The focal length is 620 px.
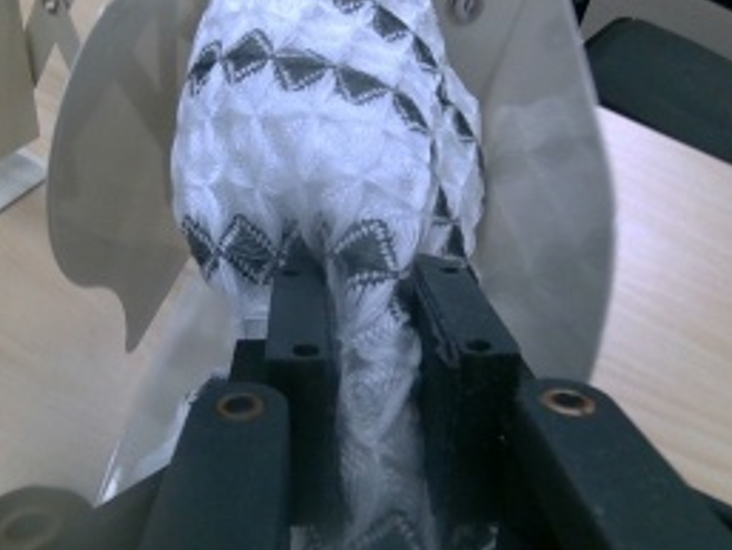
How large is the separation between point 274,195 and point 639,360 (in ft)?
0.848

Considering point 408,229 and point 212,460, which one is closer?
point 212,460

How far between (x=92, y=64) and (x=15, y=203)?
0.557 feet

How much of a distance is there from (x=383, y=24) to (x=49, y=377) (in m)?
0.186

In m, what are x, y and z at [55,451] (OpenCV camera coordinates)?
(-0.111, 0.063, 0.211)

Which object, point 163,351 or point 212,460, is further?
point 163,351

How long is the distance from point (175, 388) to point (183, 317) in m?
0.034

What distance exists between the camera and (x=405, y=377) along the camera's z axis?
89 mm

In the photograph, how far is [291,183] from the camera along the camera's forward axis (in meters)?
0.103

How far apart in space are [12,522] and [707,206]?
43.7cm

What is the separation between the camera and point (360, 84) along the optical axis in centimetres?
10.8

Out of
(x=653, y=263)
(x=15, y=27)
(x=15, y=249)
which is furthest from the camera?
(x=653, y=263)

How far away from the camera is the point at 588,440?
6.6cm

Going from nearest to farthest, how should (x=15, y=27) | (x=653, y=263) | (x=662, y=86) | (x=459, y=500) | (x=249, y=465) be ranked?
(x=249, y=465)
(x=459, y=500)
(x=15, y=27)
(x=653, y=263)
(x=662, y=86)

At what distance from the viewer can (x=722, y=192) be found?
423 mm

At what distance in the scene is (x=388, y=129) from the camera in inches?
4.15

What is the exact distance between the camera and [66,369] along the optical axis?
0.231 meters

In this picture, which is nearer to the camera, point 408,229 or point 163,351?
point 408,229

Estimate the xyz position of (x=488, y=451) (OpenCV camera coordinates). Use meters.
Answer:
(0.015, 0.022, 0.080)

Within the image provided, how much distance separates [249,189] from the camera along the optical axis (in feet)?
0.349

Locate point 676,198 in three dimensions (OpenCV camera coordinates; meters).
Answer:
(0.194, -0.049, 0.407)

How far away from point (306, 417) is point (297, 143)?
4.7cm

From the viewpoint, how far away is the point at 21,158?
0.290 meters
